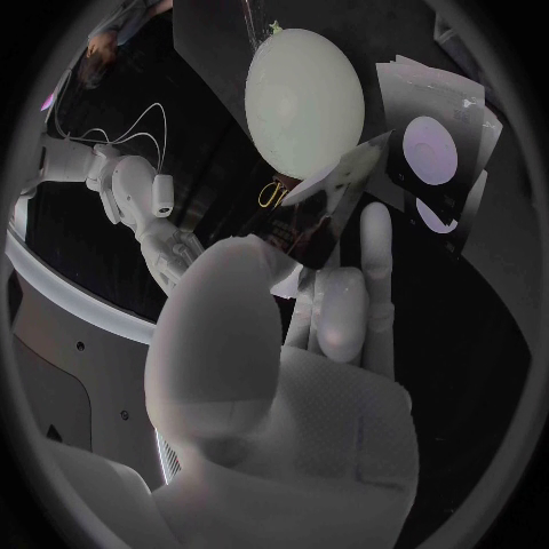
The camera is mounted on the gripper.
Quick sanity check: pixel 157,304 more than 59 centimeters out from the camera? Yes.
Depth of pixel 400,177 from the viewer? The camera is separated from pixel 400,177 by 19.3 centimeters.
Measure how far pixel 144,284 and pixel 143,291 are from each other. Straight-line distance, pixel 144,284 to pixel 143,291: 6.1 centimeters.
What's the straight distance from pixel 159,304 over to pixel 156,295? Going straight from pixel 159,304 to pixel 156,295 covers 8.9 centimeters.
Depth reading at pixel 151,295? The z-distance from the camera to pixel 151,295 is 111.8 centimeters.
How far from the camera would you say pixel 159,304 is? In this image, the depth of pixel 159,304 is roughly 119.0 centimeters.
